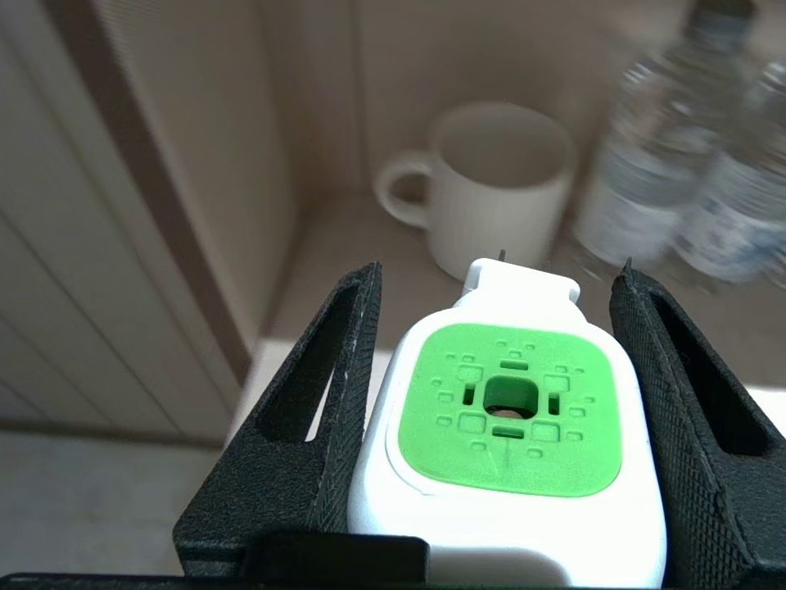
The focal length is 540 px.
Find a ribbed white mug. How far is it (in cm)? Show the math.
Location: (499, 161)
Edge pixels: (429, 247), (557, 125)
Size in pixels = √((557 - 429)² + (247 - 125)²) = 177 px
Real size ≈ 12.4 cm
Distance = focal length · real size / size in pixels = 540 · 12.4 / 177 = 37.8 cm
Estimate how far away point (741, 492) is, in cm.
7.4
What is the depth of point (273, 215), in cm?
36.0
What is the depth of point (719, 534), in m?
0.072
